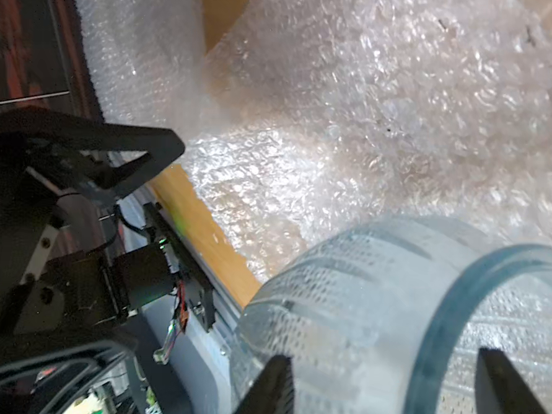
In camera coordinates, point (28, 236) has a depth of 9.5 inches.
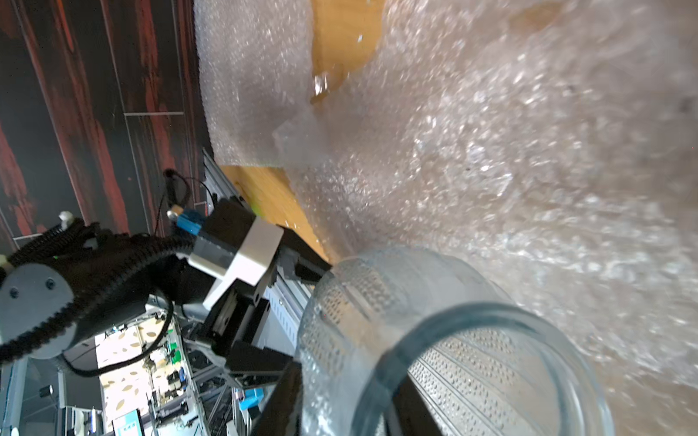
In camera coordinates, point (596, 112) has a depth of 5.2 inches.
